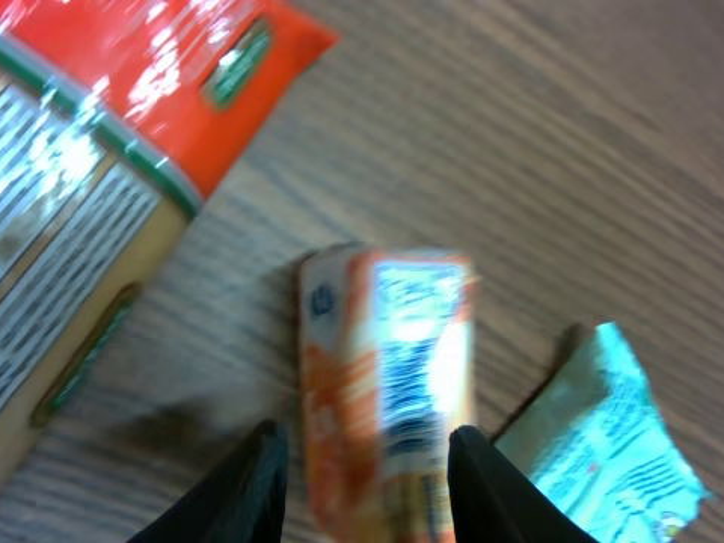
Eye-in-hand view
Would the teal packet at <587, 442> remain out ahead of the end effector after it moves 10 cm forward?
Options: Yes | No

No

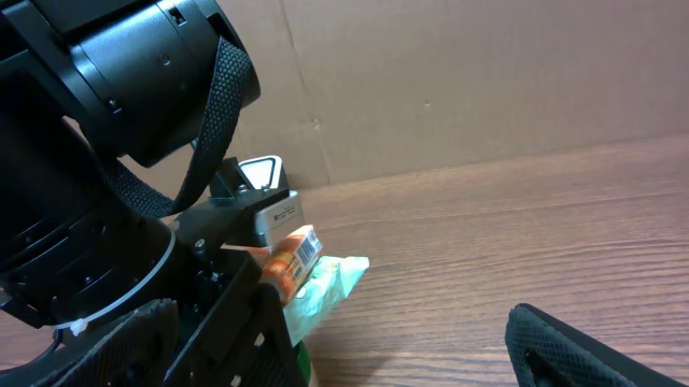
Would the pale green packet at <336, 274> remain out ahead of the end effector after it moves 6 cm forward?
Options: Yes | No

Yes

